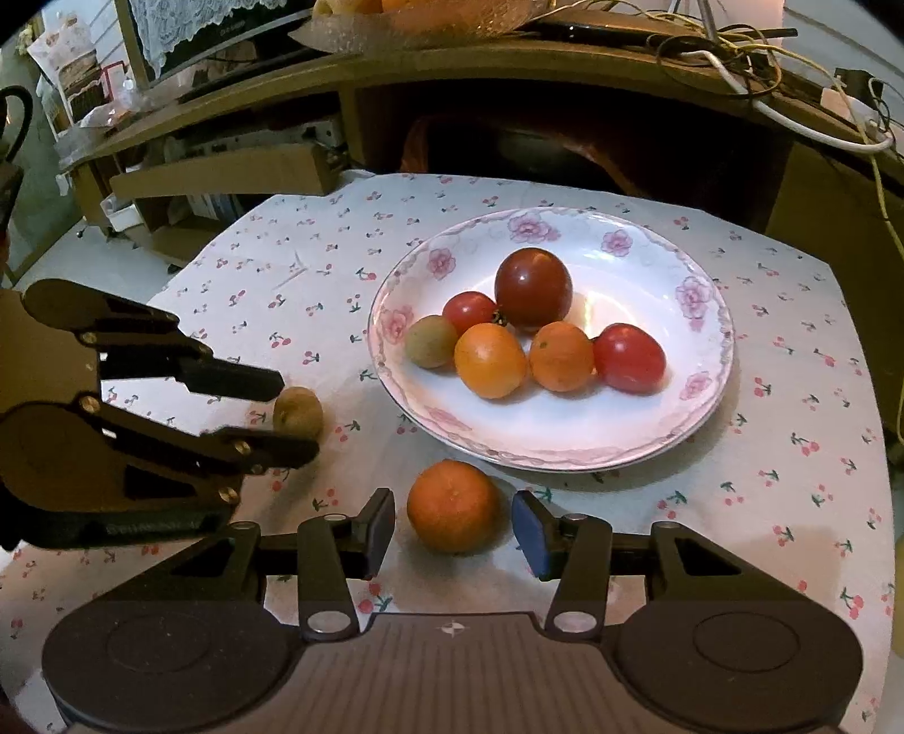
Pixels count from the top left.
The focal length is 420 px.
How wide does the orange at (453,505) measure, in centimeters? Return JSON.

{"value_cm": 3.4}

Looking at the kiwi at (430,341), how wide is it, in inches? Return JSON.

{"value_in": 1.0}

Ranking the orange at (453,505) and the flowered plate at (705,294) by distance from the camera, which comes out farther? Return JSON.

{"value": "flowered plate"}

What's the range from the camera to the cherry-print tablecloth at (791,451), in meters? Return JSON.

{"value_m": 0.161}

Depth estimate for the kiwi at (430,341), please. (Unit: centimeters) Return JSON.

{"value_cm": 19.2}

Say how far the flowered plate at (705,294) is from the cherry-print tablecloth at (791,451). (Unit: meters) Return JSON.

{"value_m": 0.095}

